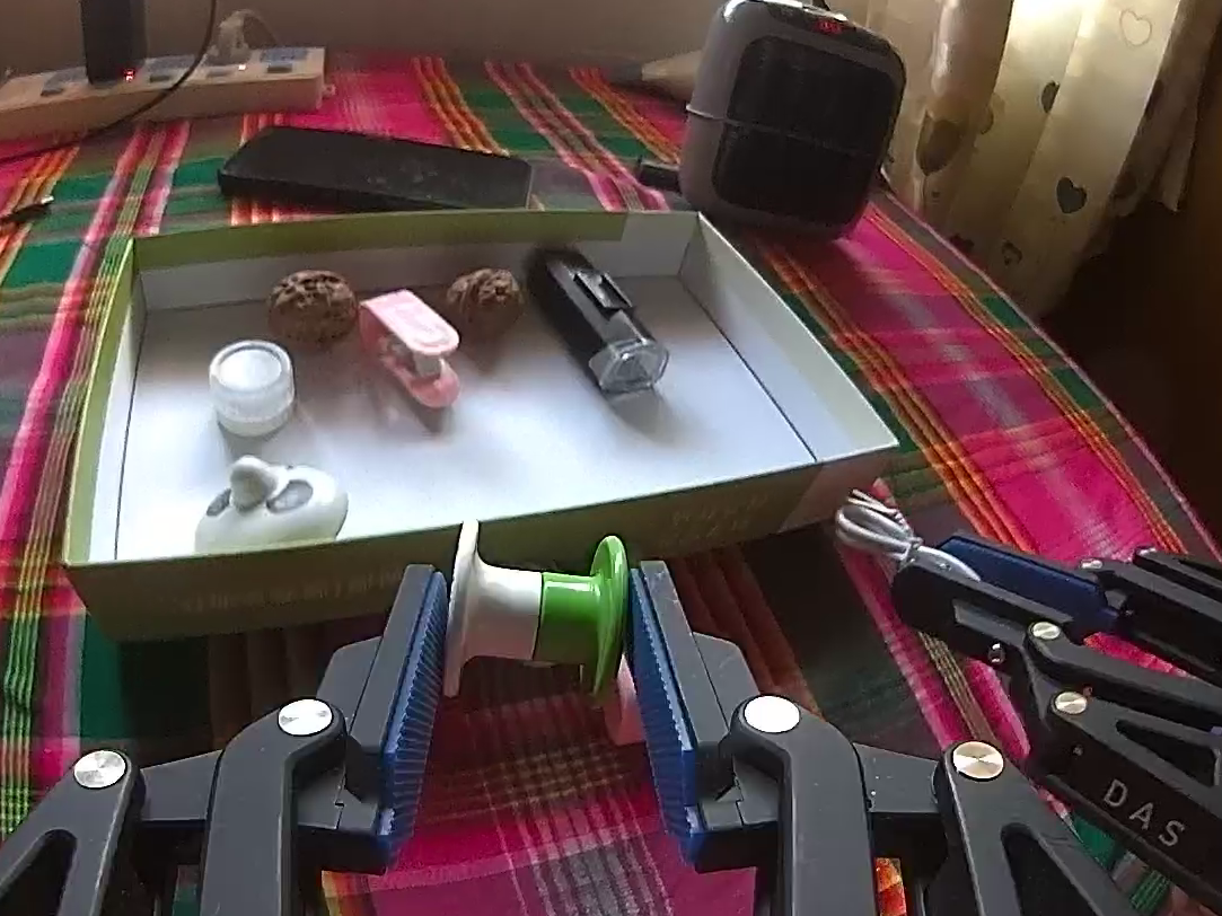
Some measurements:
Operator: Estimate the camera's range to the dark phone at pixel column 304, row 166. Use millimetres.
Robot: Around 328 millimetres
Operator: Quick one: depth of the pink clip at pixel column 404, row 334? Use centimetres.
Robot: Around 22.0 centimetres
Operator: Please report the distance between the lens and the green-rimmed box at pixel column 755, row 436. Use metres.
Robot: Around 0.248 metres
